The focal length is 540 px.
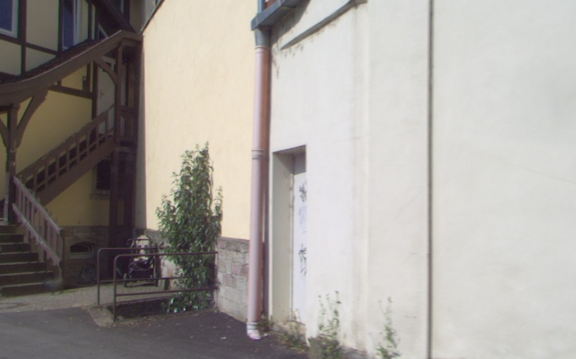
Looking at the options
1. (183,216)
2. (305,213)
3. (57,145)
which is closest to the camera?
(305,213)

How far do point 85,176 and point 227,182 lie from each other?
8.08m

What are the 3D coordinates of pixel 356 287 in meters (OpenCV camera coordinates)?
(0.62, 0.95, 4.88)

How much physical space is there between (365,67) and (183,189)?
522 centimetres

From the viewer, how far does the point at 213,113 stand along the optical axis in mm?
8967

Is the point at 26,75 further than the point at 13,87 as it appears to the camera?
Yes

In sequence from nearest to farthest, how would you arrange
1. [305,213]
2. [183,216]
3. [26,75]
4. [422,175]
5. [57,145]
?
[422,175] → [305,213] → [183,216] → [26,75] → [57,145]

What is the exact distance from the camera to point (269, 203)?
22.0ft

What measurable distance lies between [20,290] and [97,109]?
6.23m

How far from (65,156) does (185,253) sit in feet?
25.7

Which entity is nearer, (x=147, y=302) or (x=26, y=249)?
(x=147, y=302)

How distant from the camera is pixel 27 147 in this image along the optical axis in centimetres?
1378

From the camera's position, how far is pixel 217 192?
343 inches

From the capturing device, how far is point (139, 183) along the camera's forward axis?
14.8 metres

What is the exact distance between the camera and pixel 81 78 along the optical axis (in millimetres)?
14939

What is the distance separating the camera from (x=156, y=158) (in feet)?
42.5

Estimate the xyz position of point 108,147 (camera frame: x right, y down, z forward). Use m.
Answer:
(-4.57, -0.79, 14.27)

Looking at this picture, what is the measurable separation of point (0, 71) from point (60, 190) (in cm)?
299

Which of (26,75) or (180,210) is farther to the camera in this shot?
(26,75)

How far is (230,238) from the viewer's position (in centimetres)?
793

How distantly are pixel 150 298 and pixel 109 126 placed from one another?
6322mm

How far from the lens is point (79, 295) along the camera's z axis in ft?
33.4

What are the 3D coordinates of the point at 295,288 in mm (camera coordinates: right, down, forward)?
(97, 1287, 6579)
